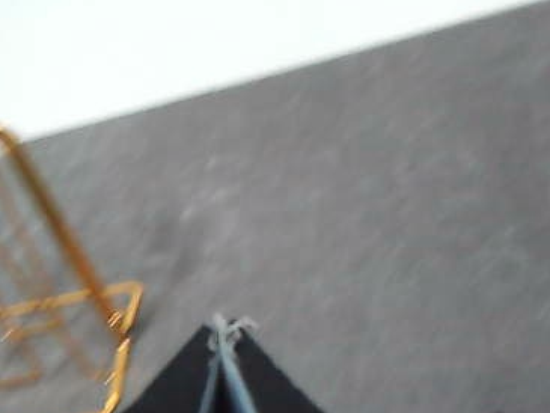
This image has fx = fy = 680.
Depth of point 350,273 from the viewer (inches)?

about 17.5 inches

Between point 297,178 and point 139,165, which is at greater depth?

point 139,165

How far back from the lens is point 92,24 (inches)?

about 29.6 inches

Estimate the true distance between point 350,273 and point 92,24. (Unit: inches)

about 18.5 inches

